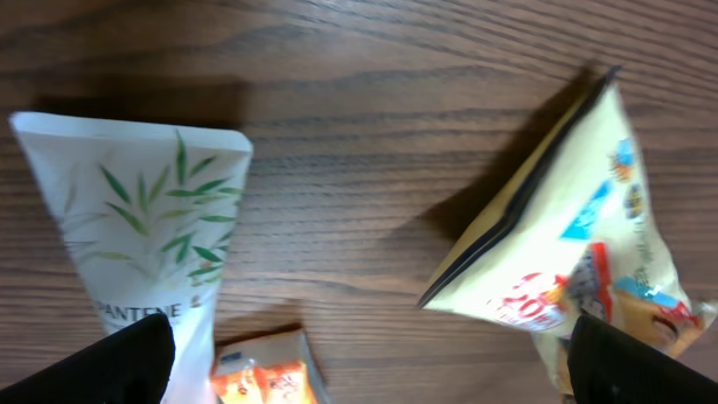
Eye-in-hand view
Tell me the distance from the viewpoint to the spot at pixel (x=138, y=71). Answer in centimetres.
Maybe 13.8 centimetres.
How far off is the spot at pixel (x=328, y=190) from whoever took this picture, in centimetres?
Estimated at 18.0 centimetres.
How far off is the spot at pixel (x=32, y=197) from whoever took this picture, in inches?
About 6.1 inches from the camera.
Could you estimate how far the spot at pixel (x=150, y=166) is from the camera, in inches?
The camera is 5.3 inches from the spot at pixel (x=150, y=166).
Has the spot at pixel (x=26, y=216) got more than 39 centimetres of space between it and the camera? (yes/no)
no
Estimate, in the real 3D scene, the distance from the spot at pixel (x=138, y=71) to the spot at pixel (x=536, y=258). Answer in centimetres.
Around 18.5 centimetres, point to point.
